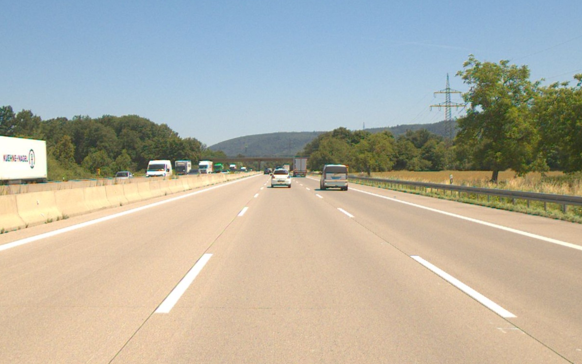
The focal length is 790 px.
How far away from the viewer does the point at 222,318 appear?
811 centimetres

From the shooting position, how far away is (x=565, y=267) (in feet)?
41.7

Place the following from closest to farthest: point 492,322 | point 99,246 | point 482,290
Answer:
point 492,322 < point 482,290 < point 99,246

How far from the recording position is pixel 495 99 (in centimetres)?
7355

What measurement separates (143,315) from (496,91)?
70.9 meters

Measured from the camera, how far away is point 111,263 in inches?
508

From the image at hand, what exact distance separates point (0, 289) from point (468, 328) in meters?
5.83

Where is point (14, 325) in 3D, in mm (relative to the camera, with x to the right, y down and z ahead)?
(-2677, 1326, 7754)

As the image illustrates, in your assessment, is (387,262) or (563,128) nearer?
(387,262)

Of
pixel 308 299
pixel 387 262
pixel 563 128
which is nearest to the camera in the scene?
pixel 308 299

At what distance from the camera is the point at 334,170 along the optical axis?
5899 centimetres

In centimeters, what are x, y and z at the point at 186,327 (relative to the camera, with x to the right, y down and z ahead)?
(-101, 133, 769)

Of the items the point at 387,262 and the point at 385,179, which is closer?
the point at 387,262

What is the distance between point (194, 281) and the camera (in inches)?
427

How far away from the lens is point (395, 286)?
10442mm

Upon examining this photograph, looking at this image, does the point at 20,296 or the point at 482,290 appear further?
the point at 482,290

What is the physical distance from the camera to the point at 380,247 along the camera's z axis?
622 inches

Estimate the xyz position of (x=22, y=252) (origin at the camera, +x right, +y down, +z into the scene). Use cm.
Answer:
(-484, 121, 1436)

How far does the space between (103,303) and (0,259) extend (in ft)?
16.4

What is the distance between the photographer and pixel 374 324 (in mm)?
7927

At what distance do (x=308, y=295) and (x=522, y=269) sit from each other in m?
4.41

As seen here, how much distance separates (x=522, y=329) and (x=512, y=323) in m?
0.37

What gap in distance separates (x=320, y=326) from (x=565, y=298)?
3.52 metres
